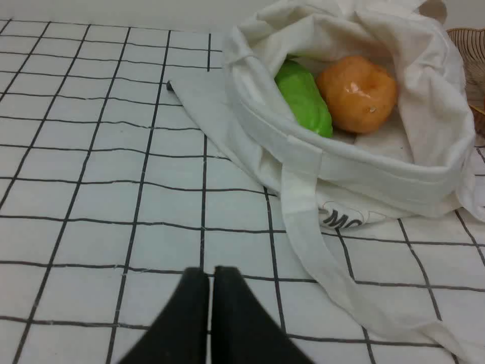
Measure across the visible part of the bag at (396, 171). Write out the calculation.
Actual size ≈ 14.9 cm
Edge pixels: (294, 249), (472, 114)
Size in the image = √((472 − 294)² + (249 − 114)²) = 223 px
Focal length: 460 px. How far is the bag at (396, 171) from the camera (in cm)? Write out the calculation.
Depth = focal length × actual size / size in the image = 460 × 14.9 / 223 = 30.7 cm
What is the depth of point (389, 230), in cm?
33.1
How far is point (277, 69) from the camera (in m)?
0.359
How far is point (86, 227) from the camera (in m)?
0.316
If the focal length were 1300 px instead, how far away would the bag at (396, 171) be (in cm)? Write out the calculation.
Depth = focal length × actual size / size in the image = 1300 × 14.9 / 223 = 86.9 cm
